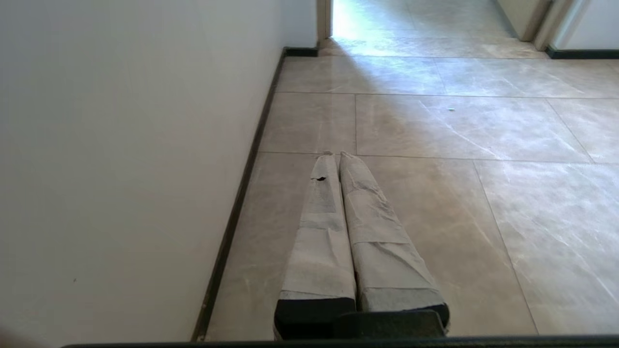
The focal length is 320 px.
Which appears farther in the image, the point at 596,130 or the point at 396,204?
the point at 596,130

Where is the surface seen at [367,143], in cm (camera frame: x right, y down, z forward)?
(21.4, -13.4, 118.1)

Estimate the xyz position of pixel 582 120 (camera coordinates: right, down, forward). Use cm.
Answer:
(107.8, -23.4, 124.0)

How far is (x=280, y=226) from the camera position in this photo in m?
0.936

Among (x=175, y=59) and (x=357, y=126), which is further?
(x=357, y=126)

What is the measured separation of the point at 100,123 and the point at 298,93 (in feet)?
3.647

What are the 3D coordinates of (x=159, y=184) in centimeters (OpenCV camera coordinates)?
(-25.7, 1.0, 54.2)

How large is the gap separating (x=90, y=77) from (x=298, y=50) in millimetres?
1433

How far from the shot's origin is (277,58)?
4.967 ft

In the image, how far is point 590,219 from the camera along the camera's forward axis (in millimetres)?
915

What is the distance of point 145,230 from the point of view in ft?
1.660

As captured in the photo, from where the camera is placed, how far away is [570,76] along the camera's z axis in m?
1.471

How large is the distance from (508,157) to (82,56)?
3.989 feet

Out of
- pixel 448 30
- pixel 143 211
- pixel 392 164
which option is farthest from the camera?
pixel 448 30

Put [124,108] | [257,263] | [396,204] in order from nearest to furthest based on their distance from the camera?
[124,108], [257,263], [396,204]

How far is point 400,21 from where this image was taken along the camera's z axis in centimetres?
200.7

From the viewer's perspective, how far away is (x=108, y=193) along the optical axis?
420mm

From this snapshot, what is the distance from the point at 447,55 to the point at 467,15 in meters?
0.636

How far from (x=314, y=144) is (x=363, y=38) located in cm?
98.6

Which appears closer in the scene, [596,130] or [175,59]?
[175,59]

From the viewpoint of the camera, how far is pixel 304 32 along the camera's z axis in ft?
5.293

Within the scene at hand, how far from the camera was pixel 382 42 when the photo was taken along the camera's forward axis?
1.794m

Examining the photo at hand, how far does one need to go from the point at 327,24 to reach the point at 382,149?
3.185 ft
